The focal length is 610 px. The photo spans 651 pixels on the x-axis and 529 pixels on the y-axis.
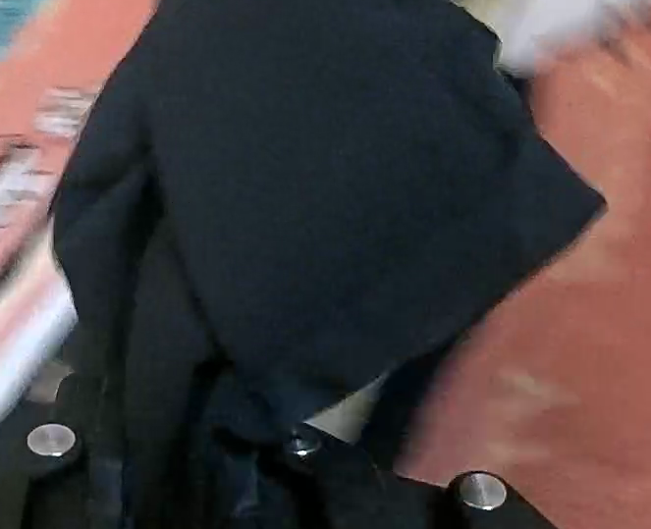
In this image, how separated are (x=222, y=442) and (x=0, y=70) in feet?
3.202

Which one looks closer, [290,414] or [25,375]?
[290,414]

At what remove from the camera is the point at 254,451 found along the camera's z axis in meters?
0.077

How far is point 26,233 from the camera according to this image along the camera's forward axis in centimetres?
52.1

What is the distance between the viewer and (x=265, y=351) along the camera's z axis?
0.077 metres

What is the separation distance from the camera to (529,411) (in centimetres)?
22.2

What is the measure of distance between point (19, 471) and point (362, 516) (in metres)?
0.041

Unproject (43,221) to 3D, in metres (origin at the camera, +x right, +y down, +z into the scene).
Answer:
(-0.259, -0.036, 0.514)

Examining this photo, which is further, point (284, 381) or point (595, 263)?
point (595, 263)

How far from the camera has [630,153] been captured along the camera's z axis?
23.8 centimetres

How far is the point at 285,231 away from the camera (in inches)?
2.93

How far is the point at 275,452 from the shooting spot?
7.7cm

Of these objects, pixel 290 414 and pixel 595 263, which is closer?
pixel 290 414

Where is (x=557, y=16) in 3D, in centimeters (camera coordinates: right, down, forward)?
(11.9, -11.2, 26.2)

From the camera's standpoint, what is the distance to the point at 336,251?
74mm

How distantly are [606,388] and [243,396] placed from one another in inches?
7.16

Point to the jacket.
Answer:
(305, 135)

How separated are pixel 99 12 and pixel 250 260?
30.19 inches
